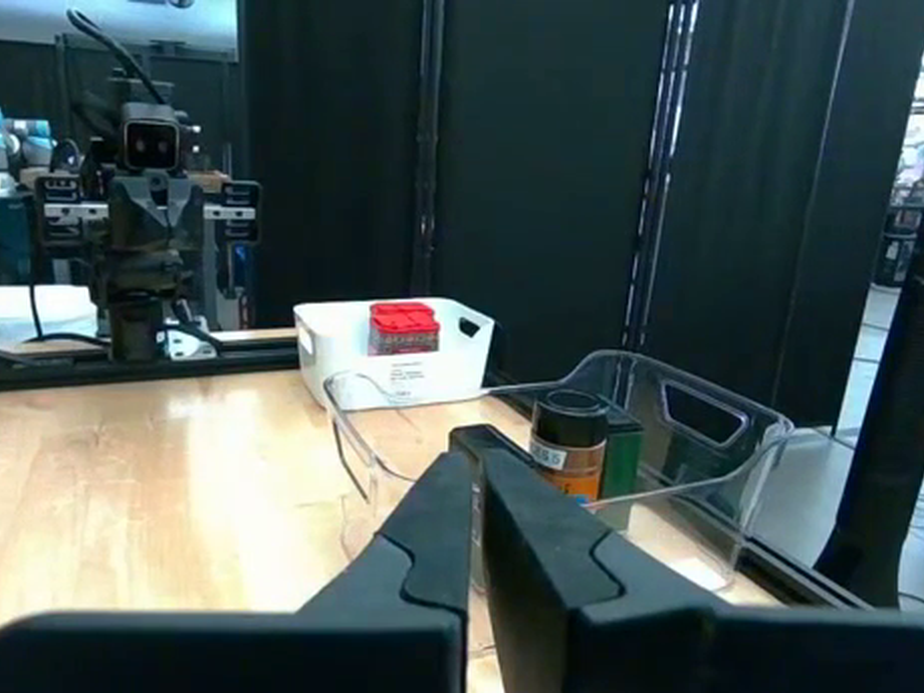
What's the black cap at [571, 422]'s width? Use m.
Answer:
0.041m
